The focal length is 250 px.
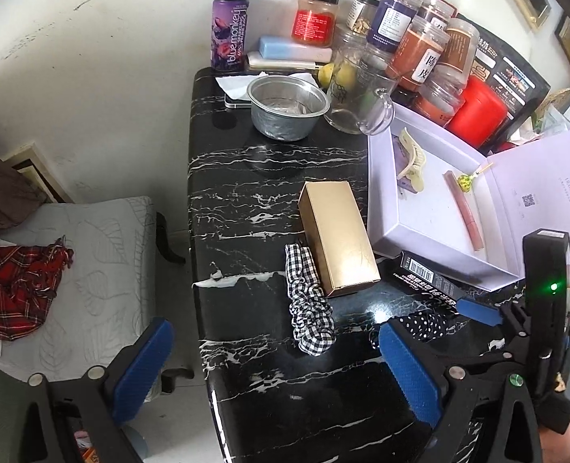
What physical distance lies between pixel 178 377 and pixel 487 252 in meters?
0.974

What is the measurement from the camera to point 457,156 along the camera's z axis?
0.336 m

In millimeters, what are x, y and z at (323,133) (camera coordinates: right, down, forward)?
(52, -133, 316)

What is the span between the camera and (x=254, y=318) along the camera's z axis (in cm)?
19.6

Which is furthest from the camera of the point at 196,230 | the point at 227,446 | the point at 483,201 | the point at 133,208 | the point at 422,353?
the point at 133,208

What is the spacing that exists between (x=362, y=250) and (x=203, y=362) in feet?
0.532

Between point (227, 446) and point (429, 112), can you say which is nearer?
point (227, 446)

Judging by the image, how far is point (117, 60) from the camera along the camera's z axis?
293mm

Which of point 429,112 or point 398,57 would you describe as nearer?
point 398,57

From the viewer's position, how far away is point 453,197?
12.40 inches

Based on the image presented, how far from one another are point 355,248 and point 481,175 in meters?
0.329

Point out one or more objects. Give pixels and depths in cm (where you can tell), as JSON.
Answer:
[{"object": "purple can", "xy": [229, 32]}, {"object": "steel bowl", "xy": [287, 107], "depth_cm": 31.3}, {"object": "glass mug", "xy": [356, 94]}]

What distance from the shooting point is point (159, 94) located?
0.397 metres

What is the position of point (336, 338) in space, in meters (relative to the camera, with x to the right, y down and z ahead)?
(0.046, 0.093, 0.200)

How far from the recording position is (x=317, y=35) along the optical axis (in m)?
0.306

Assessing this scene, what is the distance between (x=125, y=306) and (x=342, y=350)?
1.441ft

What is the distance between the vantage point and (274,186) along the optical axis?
260 mm

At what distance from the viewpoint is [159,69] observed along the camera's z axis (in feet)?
1.140
